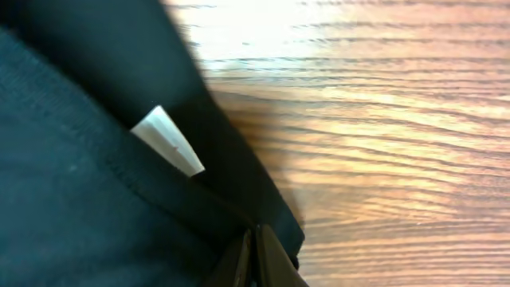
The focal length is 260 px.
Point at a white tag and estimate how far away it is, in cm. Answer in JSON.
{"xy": [156, 130], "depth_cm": 13.0}
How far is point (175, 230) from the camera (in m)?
0.138
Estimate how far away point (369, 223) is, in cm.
15.0
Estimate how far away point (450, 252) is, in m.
0.155
